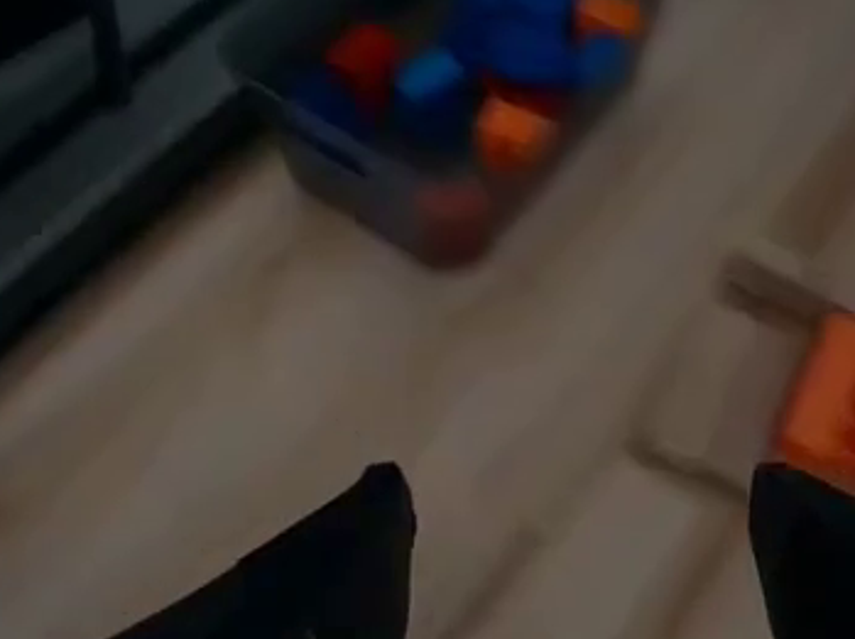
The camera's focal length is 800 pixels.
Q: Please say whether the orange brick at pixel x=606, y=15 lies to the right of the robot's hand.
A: Yes
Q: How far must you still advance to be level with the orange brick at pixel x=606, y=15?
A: 13.7 in
